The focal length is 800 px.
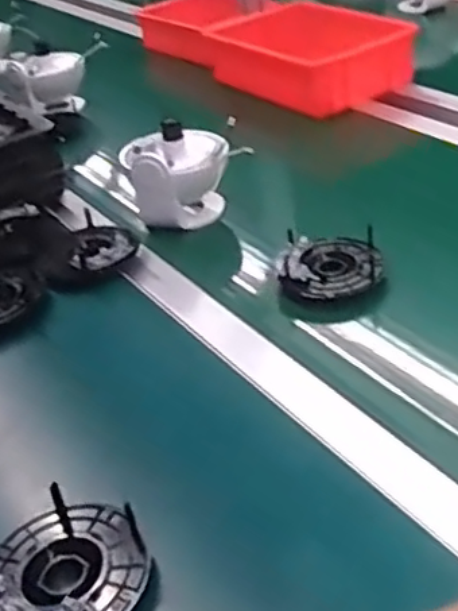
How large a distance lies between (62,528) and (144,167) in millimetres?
396

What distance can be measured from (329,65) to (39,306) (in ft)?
1.762

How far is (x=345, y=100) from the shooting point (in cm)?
108.1

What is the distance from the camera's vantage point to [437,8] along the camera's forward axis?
4.632 ft

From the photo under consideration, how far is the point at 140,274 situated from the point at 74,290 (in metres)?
0.069

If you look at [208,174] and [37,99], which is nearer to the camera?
[208,174]

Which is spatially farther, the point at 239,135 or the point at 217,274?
the point at 239,135

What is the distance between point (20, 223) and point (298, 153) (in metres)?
0.687

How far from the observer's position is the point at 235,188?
1.444 m

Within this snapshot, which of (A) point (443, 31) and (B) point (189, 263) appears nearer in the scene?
(B) point (189, 263)

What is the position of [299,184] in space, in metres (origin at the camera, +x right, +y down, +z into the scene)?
(0.133, -0.229, 1.478)

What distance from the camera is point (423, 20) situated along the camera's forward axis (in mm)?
1438

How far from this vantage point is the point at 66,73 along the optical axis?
3.908ft

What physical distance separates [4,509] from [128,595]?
5.64 inches

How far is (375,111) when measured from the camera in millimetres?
1095

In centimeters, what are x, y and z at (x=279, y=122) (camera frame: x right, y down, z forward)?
(9.0, -32.9, 139.8)

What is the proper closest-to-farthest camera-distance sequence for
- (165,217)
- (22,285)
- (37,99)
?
(22,285) → (165,217) → (37,99)

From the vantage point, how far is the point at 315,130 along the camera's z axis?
4.676ft

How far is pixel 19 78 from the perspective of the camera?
1150mm

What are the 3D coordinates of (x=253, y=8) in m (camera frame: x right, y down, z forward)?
(0.040, -0.479, 1.246)

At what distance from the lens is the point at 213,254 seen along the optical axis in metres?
0.902

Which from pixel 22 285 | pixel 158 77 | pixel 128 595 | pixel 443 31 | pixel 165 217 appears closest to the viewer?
pixel 128 595

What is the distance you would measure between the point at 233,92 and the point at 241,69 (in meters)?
0.085
